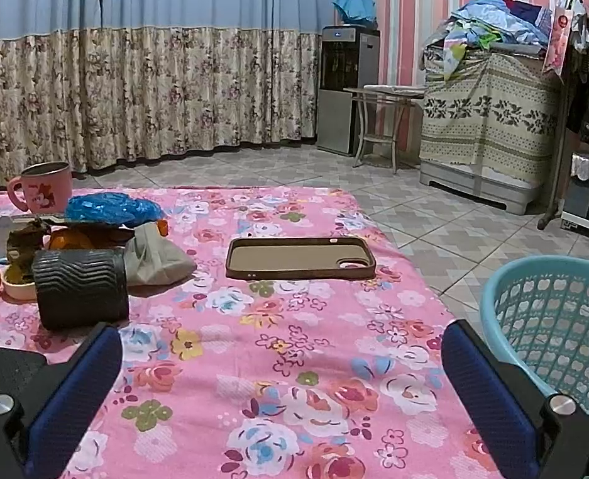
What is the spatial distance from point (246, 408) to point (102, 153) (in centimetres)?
247.0

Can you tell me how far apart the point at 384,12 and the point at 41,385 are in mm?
3239

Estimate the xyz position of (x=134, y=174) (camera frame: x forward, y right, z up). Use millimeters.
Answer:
(2342, -1035, 414)

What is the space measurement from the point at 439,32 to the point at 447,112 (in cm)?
53.1

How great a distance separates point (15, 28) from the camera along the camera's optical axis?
1.580 m

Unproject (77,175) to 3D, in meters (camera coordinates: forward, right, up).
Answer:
(2.230, -1.416, 0.395)

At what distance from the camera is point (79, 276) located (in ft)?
0.838

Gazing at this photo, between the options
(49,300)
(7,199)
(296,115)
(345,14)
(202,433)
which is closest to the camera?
(202,433)

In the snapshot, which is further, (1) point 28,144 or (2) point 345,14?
(2) point 345,14

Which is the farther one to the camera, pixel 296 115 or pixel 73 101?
pixel 296 115

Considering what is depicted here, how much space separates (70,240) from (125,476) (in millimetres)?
252

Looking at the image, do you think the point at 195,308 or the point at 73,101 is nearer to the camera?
the point at 195,308

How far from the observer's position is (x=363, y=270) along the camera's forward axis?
0.377 metres

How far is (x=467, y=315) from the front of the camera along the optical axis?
3.629 ft

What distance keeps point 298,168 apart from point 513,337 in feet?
7.428

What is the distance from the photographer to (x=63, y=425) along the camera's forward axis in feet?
0.222

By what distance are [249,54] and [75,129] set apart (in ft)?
4.585

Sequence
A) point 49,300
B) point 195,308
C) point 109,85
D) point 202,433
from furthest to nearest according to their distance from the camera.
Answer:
point 109,85
point 195,308
point 49,300
point 202,433

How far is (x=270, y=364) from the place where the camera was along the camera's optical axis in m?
0.255

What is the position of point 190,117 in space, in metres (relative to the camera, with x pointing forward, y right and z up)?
(2.614, -0.747, 0.868)

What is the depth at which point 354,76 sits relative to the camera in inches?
108.53

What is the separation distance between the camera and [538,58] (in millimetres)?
1531

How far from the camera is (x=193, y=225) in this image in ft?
1.559
